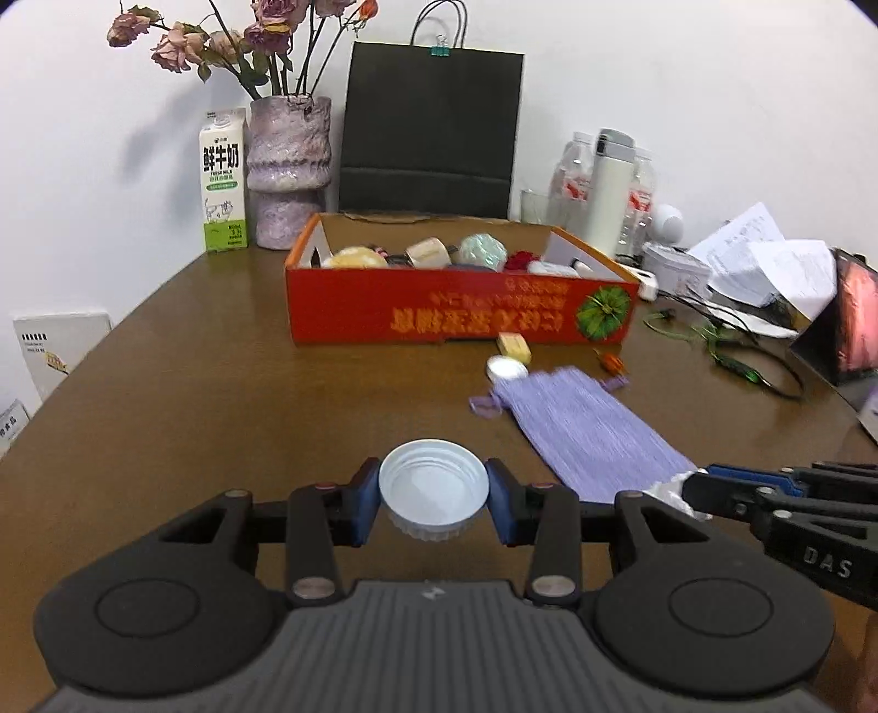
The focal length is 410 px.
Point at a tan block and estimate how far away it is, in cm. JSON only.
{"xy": [515, 346], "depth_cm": 34.8}
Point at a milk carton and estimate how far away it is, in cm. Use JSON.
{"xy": [223, 181], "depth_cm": 52.5}
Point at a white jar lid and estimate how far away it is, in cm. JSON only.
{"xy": [432, 488], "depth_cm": 13.3}
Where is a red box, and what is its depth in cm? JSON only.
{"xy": [439, 321], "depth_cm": 34.7}
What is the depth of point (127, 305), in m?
0.706
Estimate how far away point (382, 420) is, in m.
0.268
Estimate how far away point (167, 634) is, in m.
0.040
